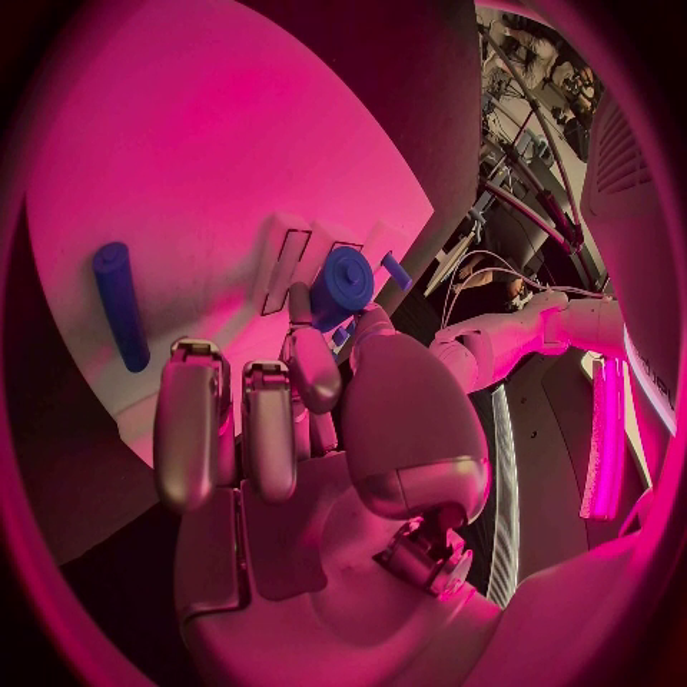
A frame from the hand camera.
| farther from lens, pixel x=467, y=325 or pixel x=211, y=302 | pixel x=467, y=325 |
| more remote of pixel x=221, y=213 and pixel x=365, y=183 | pixel x=365, y=183 |
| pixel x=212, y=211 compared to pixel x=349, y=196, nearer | pixel x=212, y=211 |
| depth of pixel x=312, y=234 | 10.9 centimetres |
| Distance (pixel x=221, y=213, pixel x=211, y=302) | 4.5 centimetres |
